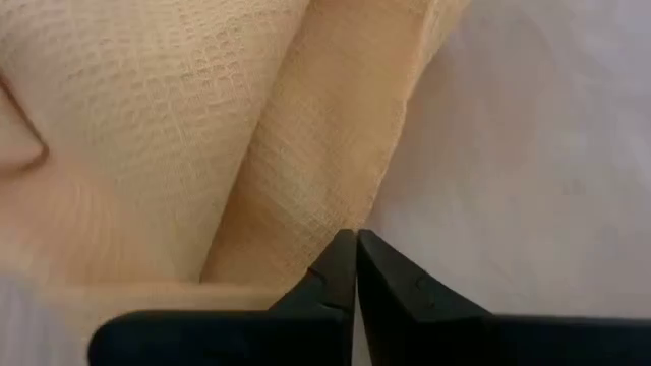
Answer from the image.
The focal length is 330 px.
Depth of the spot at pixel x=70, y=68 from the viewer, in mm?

94 millimetres, roughly.

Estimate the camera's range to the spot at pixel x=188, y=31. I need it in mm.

It's about 100 millimetres away.

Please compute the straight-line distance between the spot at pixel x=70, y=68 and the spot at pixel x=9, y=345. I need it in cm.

About 9.3 centimetres apart.

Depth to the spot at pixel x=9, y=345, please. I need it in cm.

10.8 centimetres, roughly.

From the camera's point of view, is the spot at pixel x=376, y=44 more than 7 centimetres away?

Yes.

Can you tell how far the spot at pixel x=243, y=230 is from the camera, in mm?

Around 113 millimetres.

